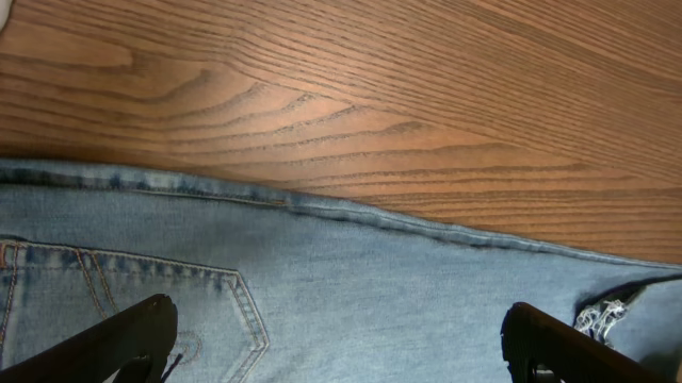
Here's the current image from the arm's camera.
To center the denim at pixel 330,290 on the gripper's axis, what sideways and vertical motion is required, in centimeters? Move 0.8 centimeters left and 10.6 centimeters down.
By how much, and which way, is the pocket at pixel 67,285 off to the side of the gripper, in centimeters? That's 15.9 centimeters left.
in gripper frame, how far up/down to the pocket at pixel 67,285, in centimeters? Move 6.4 centimeters down.
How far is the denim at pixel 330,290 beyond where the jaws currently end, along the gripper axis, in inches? 5.0 inches in the pointing direction.
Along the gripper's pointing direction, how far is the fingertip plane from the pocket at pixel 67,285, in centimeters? 8.3 centimeters in the pointing direction.
